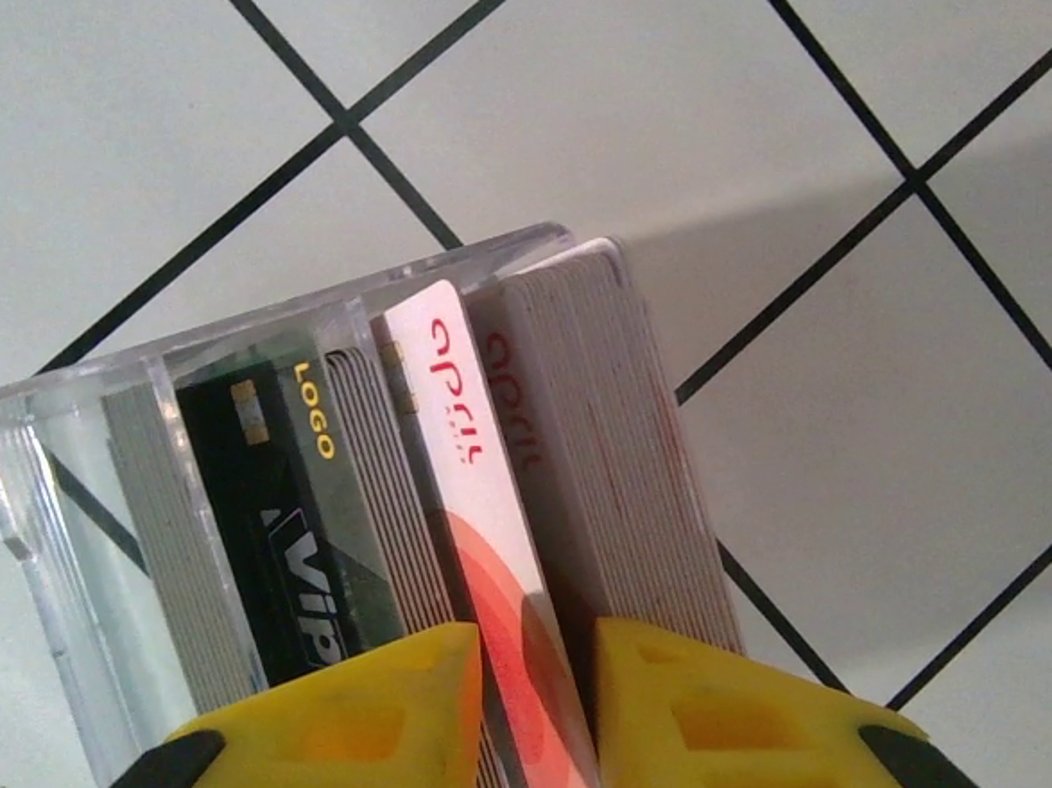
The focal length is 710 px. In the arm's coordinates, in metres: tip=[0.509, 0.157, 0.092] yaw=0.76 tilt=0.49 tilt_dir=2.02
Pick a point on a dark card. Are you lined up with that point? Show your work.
Dark card: pixel (280, 532)
Where the gripper would land: (536, 657)
Error right in the picture: about -0.038 m
Error up in the picture: about 0.012 m
Picture right, in the arm's axes = (cos(yaw), sin(yaw)) = (cos(0.76), sin(0.76)) = (0.725, 0.689)
Picture up, in the arm's axes = (-sin(yaw), cos(yaw)) = (-0.689, 0.725)
Move = error right * picture right + error up * picture up = -0.038 * (0.725, 0.689) + 0.012 * (-0.689, 0.725) = (-0.036, -0.017) m
Target = tip + move = (0.509, 0.157) + (-0.036, -0.017) = (0.473, 0.140) m
Distance to move = sqrt((-0.036)^2 + (-0.017)^2) = 0.040 m
Lined up (within 0.02 m)? 0.040 >= 0.02, so no
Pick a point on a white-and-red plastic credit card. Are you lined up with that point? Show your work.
White-and-red plastic credit card: pixel (486, 550)
Where the gripper would land: (536, 657)
Error right in the picture: about -0.005 m
Error up in the picture: about 0.013 m
Picture right, in the arm's axes = (cos(yaw), sin(yaw)) = (cos(0.76), sin(0.76)) = (0.725, 0.689)
Picture up, in the arm's axes = (-sin(yaw), cos(yaw)) = (-0.689, 0.725)
Move = error right * picture right + error up * picture up = -0.005 * (0.725, 0.689) + 0.013 * (-0.689, 0.725) = (-0.013, 0.006) m
Target = tip + move = (0.509, 0.157) + (-0.013, 0.006) = (0.496, 0.163) m
Distance to move = sqrt((-0.013)^2 + 0.006^2) = 0.014 m
Lined up (within 0.02 m)? 0.014 < 0.02, so yes
